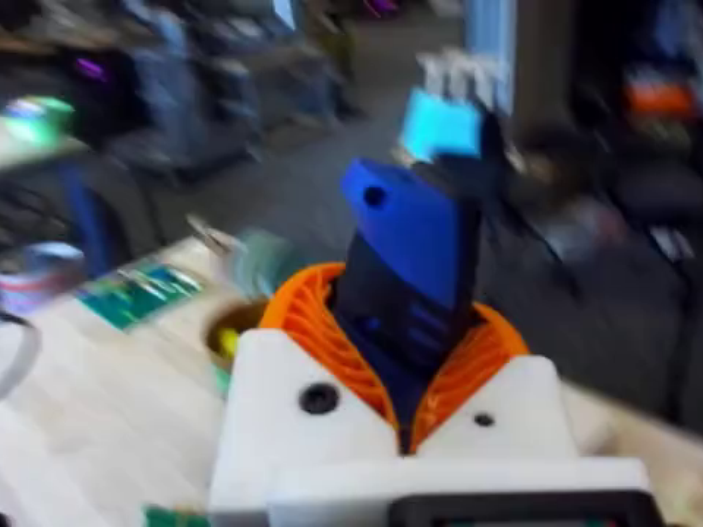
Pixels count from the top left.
Q1. Estimate the camera's range to the surface at (544, 43).
(1) 1.54 m
(2) 2.73 m
A1. 2

Q2. Tell me the distance from the viewpoint to the surface at (511, 62).
(1) 4.84 m
(2) 15.71 m
(3) 8.72 m
(4) 2.69 m
A2. 4

Q3. Work out how far the surface at (155, 280) is from the camera's viewpoint.
(1) 1.59 m
(2) 1.04 m
A3. 2

Q4. The surface at (91, 40) is how far from the surface at (637, 393)?
(1) 1.17 m
(2) 2.38 m
A4. 2

Q5. I'd like to know the distance between the surface at (544, 43) and the surface at (511, 62).
(1) 1.55 m
(2) 0.23 m
(3) 0.43 m
(4) 0.82 m
A5. 2

Q6. Estimate depth: the surface at (615, 371).
(1) 19.35 m
(2) 2.02 m
(3) 4.29 m
(4) 9.11 m
A6. 2

Q7. What's the distance to the surface at (91, 40) from the camera position?
(1) 3.05 m
(2) 4.61 m
(3) 2.01 m
(4) 6.97 m
A7. 3

Q8. Could you work out the distance between the surface at (155, 280) and the surface at (615, 371)?
(1) 0.20 m
(2) 1.75 m
(3) 0.85 m
(4) 0.42 m
A8. 2

